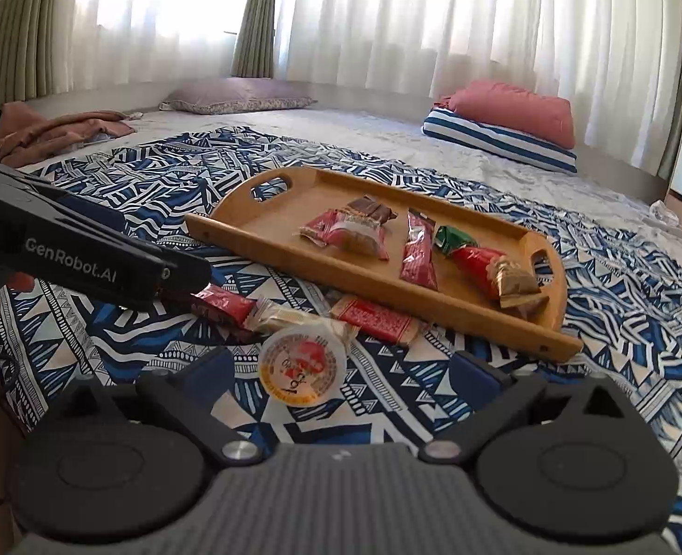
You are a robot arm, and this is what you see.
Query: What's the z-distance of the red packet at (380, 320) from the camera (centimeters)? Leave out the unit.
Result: 25.2
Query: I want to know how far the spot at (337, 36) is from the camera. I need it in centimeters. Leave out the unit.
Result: 148.6
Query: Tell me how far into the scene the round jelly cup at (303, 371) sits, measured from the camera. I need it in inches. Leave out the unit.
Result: 7.2
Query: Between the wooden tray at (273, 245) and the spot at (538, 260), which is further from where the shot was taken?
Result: spot at (538, 260)
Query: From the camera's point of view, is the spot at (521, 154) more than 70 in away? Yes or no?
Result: No.
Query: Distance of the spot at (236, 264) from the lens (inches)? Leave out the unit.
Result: 11.8
